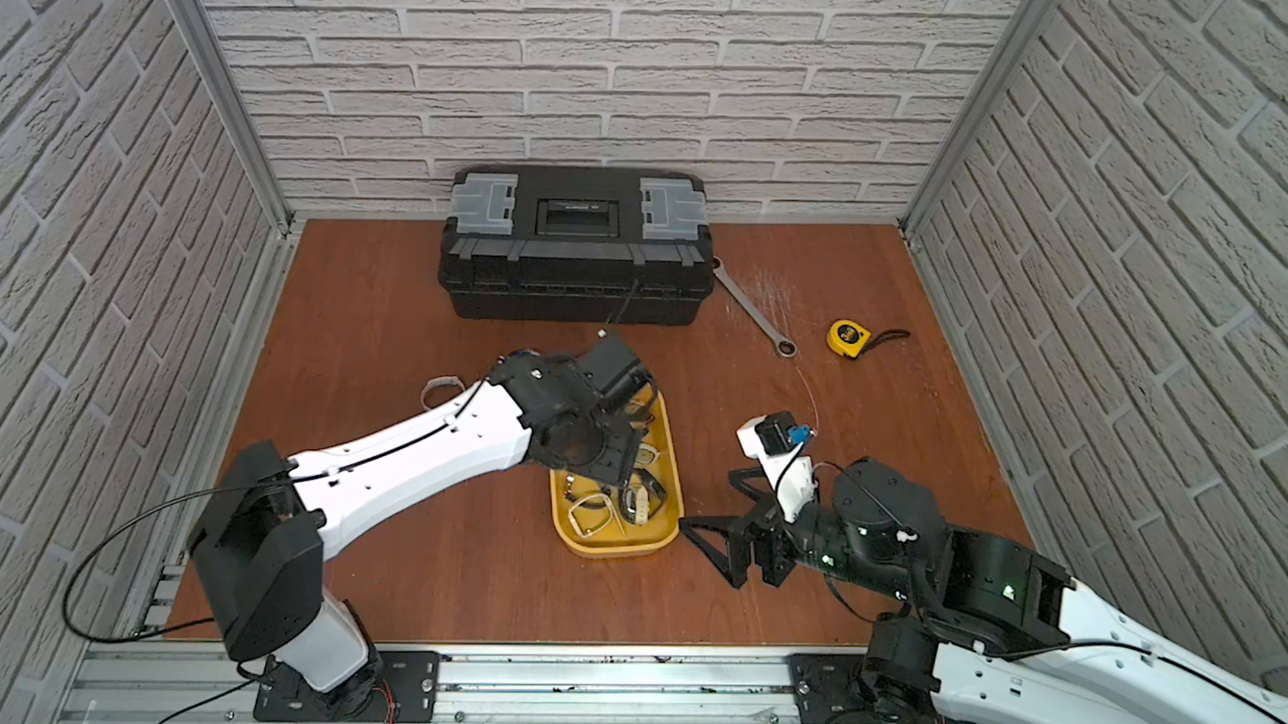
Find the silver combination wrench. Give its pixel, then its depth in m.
(785, 347), 1.054 m
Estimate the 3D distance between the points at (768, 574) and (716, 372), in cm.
45.5
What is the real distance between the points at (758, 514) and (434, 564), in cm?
44.9
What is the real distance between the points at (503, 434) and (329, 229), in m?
0.83
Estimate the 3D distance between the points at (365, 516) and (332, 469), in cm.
4.0
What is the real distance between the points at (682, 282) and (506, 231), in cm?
26.9
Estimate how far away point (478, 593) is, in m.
0.83
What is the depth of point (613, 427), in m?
0.72
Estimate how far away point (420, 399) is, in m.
0.98
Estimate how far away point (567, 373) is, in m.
0.63
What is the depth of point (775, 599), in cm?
82.4
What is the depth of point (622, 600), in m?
0.82
